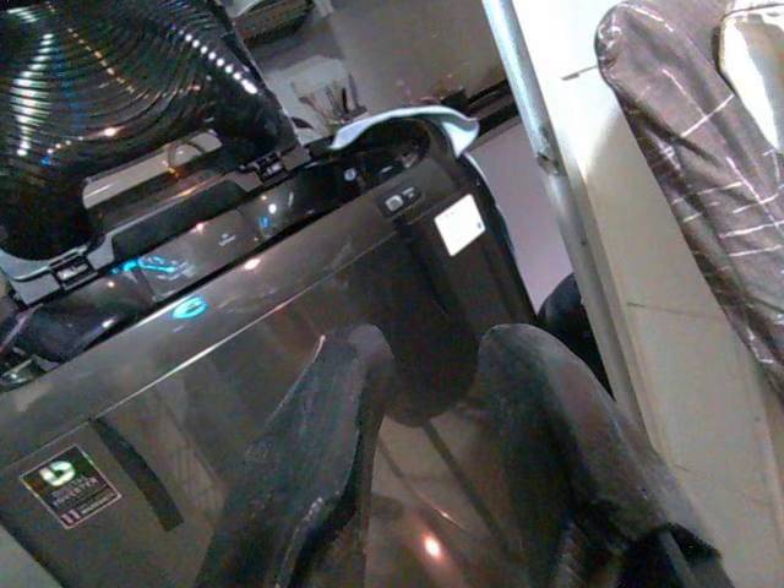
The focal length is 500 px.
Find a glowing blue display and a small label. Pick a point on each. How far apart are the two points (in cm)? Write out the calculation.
Glowing blue display: at (194, 306), depth: about 41.2 cm
Small label: at (66, 483), depth: about 37.1 cm
Gap across the image: about 15.3 cm
Depth gap = 41.2 - 37.1 = 4.1 cm
Total distance = sqrt(gap across the image^2 + depth gap^2) = sqrt(15.3^2 + 4.1^2) = 15.8 cm
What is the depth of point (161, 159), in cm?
75.9
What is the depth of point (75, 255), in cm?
67.8
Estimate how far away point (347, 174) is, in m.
0.767
